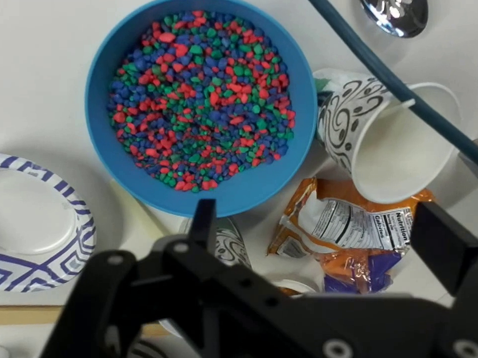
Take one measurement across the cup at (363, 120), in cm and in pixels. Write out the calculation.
Real size ≈ 12.7 cm
Endpoints: (320, 70), (422, 188)
Apparent size = sqrt((422 - 320)^2 + (188 - 70)^2) = 156 px
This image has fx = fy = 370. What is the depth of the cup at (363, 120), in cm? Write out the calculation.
Distance from the camera = focal length * real size / apparent size = 370 * 12.7 / 156 = 30.1 cm
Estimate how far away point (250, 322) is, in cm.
8.1
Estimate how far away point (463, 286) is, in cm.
9.1
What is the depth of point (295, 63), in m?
0.28
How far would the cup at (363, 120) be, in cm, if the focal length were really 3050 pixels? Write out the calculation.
Distance from the camera = focal length * real size / apparent size = 3050 * 12.7 / 156 = 248.3 cm
